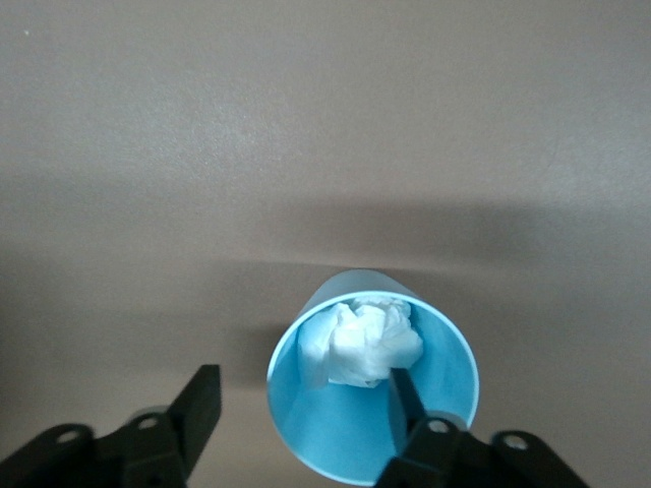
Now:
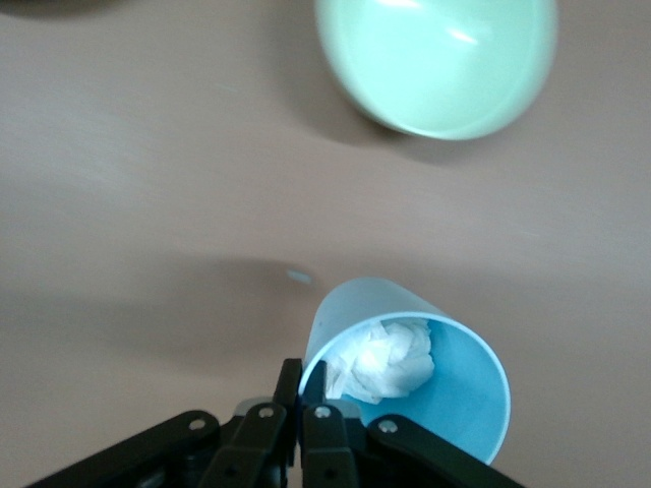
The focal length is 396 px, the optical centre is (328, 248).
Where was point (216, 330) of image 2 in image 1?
[635, 330]
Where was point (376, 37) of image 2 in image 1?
out of view
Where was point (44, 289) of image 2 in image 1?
[449, 298]
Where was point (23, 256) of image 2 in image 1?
[429, 265]
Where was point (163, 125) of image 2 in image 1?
[577, 90]
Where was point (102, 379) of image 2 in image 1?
[508, 391]
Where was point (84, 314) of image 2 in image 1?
[491, 322]
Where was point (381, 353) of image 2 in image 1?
moved
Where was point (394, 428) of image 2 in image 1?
on the gripper
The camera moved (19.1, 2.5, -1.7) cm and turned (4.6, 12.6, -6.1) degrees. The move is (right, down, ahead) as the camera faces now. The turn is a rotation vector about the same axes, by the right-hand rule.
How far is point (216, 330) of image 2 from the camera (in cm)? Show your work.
Same point in image 1: (635, 330)
Lens distortion: small
With the camera's turn undone = (635, 330) rotated by (-4.6, -12.6, 6.1) degrees = (509, 376)
Disparity in x = 509 - 216 = 293 px
Pixels from centre = 509 - 328 = 181 px
Depth = (focal length * move right - pixels from centre * move ahead) / disparity = (396 * 19.1 - 181 * (-1.7)) / 293 = (7563.6 - (-307.7)) / 293 = 7871.3 / 293 = 26.9 cm
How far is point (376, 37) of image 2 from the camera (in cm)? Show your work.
Same point in image 1: out of view, so can't triangulate
Depth ≈ 25.6 cm
